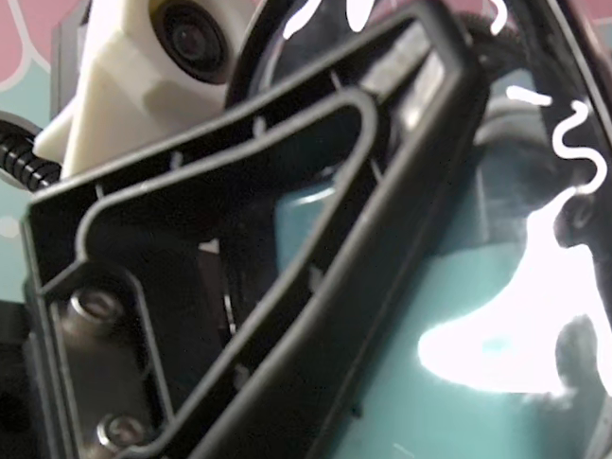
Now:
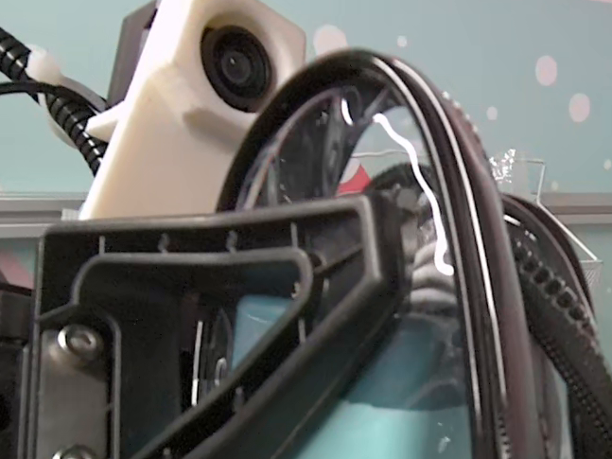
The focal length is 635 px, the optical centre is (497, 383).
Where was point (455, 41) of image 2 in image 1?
hidden
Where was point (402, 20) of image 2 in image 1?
hidden
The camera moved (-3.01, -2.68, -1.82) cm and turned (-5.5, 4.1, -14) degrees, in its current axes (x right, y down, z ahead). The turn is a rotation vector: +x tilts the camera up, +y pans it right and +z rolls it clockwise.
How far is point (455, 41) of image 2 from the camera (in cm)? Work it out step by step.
Same point in image 1: hidden, so can't triangulate
Depth ≈ 63.5 cm
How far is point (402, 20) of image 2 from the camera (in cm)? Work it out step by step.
Same point in image 1: hidden, so can't triangulate
Depth ≈ 60.4 cm
